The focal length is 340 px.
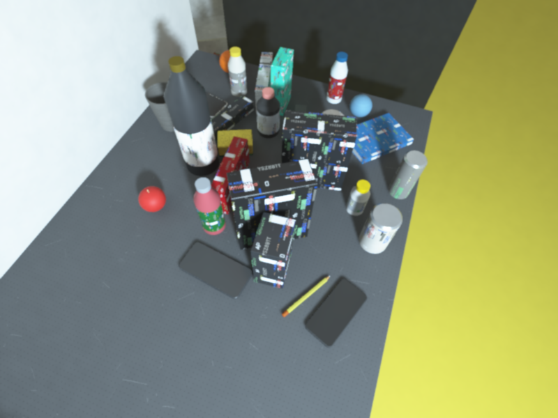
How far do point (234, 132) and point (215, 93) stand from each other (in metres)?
0.23

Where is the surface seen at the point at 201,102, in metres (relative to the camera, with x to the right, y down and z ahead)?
(-0.164, -0.225, 0.728)

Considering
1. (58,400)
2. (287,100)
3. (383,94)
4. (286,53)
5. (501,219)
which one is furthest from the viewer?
(501,219)

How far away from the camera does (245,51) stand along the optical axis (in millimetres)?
1444

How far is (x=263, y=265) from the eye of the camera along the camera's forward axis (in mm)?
664

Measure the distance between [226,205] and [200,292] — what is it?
0.21m

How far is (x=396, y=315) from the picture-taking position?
1.59 m

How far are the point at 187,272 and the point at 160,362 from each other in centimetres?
18.6

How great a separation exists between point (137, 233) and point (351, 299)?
1.698ft

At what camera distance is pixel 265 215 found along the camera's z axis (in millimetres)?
664

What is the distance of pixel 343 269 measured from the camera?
0.78m

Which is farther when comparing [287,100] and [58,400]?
[287,100]

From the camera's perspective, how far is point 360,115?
3.312 ft

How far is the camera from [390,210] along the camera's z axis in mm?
721

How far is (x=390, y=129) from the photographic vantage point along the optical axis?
3.249ft

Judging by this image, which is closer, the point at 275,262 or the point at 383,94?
the point at 275,262

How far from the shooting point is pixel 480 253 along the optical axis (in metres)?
1.77

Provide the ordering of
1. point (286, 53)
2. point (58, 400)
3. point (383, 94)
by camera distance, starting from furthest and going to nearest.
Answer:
point (383, 94), point (286, 53), point (58, 400)

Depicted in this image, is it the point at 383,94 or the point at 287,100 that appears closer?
the point at 287,100

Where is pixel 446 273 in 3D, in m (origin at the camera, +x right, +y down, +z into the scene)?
(0.830, 0.320, 1.709)

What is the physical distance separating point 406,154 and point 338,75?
1.128 ft

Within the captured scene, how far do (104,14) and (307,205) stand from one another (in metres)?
0.64

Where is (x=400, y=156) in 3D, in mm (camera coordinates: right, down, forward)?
(338, -147, 960)
